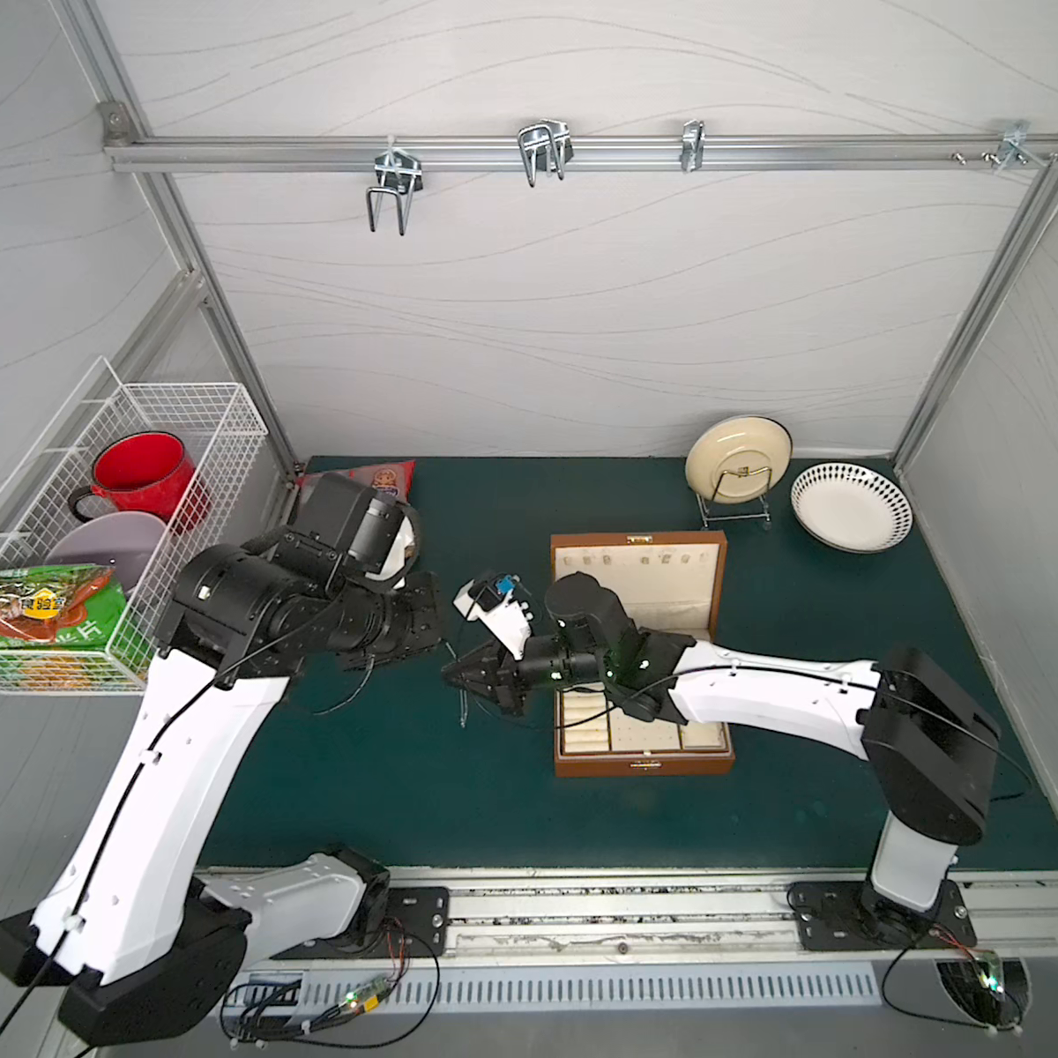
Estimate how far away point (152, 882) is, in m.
0.37
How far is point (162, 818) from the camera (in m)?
0.36
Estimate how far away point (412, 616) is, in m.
0.54
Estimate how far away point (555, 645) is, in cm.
67.8
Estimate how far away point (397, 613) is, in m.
0.52
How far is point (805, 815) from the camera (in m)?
0.83
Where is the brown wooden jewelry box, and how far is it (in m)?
(685, 577), 0.889 m
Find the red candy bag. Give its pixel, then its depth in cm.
(395, 479), 114.2 cm
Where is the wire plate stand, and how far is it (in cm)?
(740, 495), 108.4 cm
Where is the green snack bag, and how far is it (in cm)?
(60, 605), 55.3 cm
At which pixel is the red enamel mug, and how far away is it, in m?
(152, 471), 0.664 m
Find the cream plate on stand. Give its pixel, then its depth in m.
(741, 459), 1.032 m
